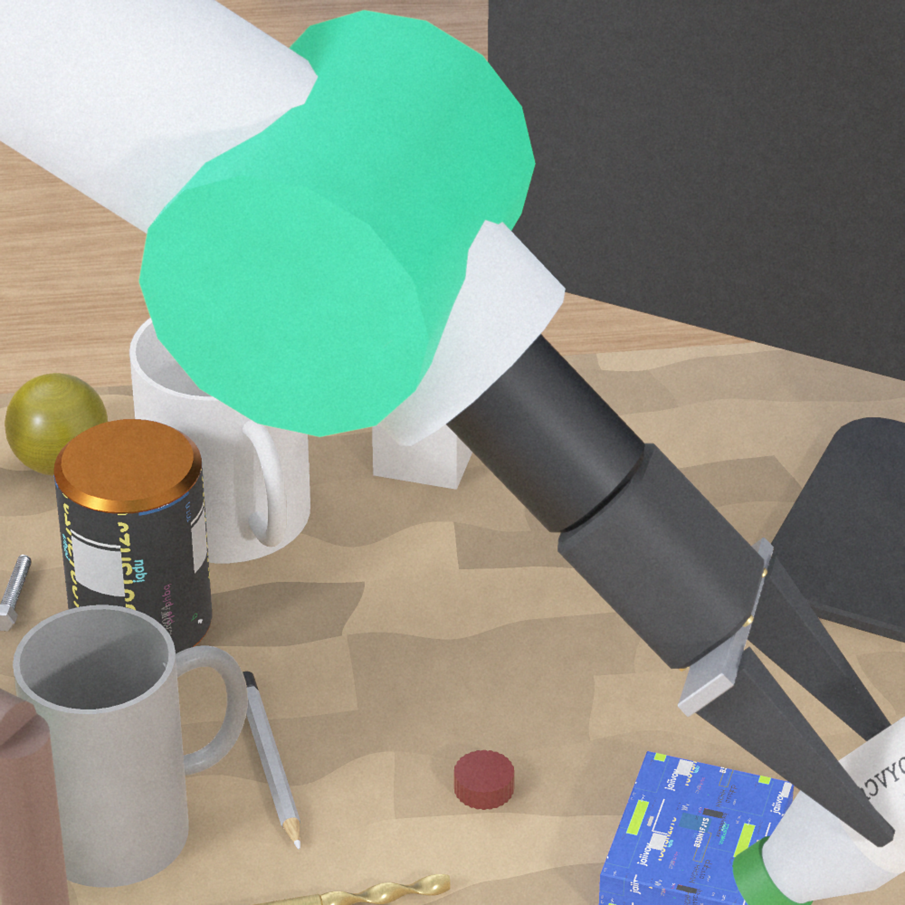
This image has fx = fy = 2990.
As the crow flies, pixel <827, 469> to the cap at <483, 779> is 0.31 metres.
In this image, the depth of the bolt at <14, 593> is roughly 1.57 metres.
In this photo, of the cap at <483, 779> and pixel <229, 3>, the one closer to the camera is the cap at <483, 779>.
In camera coordinates, the ball at <50, 417> has a depth of 1.62 metres.
Pixel <176, 13> and pixel <874, 463> differ in depth, and the closer of them is pixel <176, 13>.
Seen from the camera, of pixel <625, 406> and pixel <158, 741> the further one is pixel <625, 406>.
The z-distance from the camera to pixel <45, 540> is 1.62 metres.
The bolt at <14, 593> and pixel <874, 463> are 0.48 metres apart.
